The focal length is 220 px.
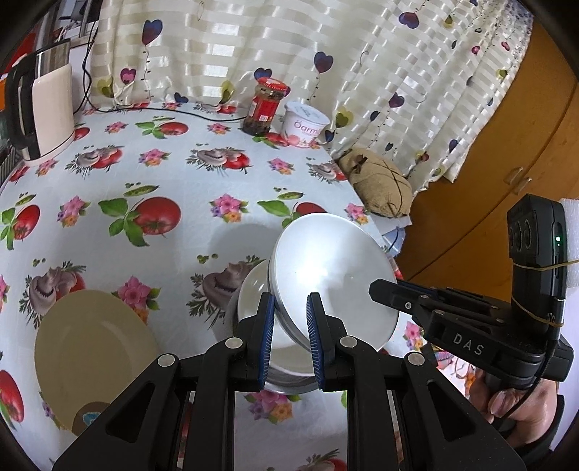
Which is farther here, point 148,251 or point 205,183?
point 205,183

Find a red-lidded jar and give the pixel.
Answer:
(265, 104)

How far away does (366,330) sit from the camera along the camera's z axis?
0.16m

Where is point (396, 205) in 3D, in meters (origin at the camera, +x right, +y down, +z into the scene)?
(0.355, -0.124, 0.659)

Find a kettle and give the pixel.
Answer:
(50, 104)

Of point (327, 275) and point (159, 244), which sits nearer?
point (327, 275)

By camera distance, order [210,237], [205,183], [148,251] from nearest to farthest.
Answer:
1. [148,251]
2. [210,237]
3. [205,183]

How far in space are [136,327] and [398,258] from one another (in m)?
1.16

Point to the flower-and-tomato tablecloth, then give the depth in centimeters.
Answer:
(145, 170), 29.0 centimeters

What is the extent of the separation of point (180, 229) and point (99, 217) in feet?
0.41

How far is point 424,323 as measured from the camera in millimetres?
114

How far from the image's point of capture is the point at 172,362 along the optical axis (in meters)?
0.06

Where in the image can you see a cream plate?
[90, 355]

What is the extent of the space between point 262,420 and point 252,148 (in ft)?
1.50

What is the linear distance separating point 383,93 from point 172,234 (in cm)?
67.3

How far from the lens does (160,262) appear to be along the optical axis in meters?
0.23

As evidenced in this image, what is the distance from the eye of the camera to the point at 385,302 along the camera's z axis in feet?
0.52

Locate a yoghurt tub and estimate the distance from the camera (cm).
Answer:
(306,123), 44.8 cm

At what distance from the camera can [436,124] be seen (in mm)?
649

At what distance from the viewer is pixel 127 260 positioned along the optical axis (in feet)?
0.69

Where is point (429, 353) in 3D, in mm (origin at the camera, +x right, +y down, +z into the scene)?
(235, 183, 283)

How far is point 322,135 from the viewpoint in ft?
1.96
